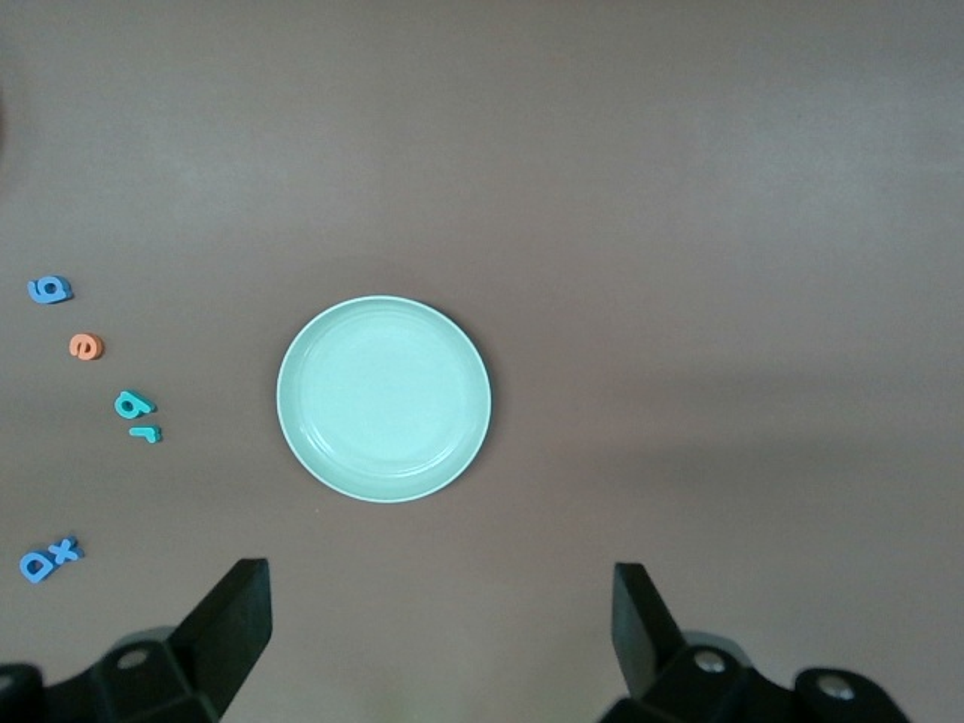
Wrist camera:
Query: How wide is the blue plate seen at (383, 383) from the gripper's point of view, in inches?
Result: Approximately 7.8 inches.
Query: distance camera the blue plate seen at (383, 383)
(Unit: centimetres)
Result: Approximately 55.9 centimetres.
